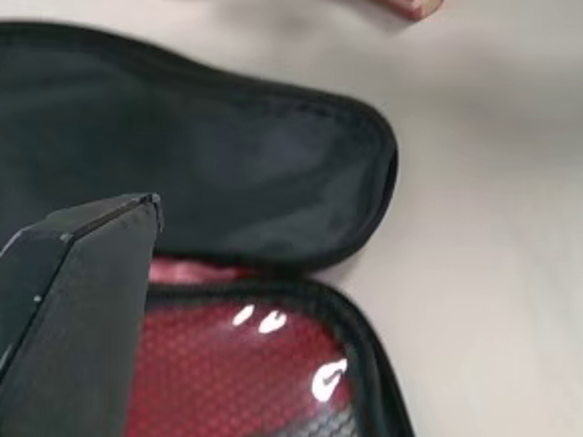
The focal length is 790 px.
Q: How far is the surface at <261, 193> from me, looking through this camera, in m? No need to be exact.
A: Depth: 0.31 m.
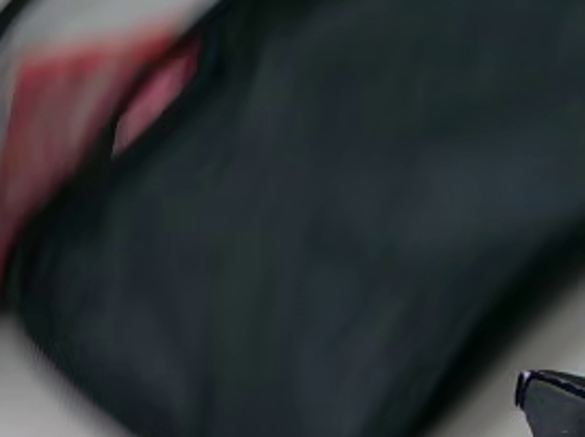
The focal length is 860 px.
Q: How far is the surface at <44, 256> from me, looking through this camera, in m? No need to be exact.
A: Depth: 0.24 m.
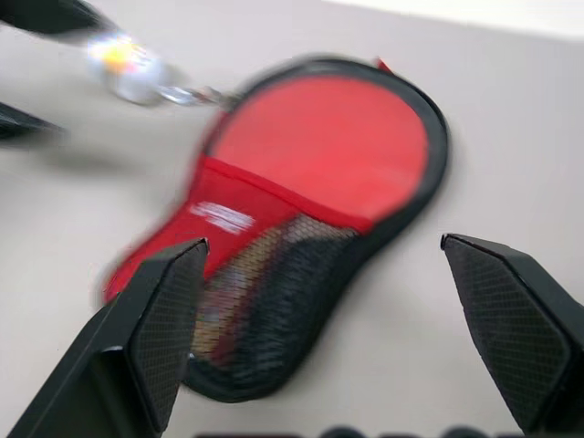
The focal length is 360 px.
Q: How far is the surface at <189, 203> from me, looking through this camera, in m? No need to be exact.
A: Depth: 0.24 m.
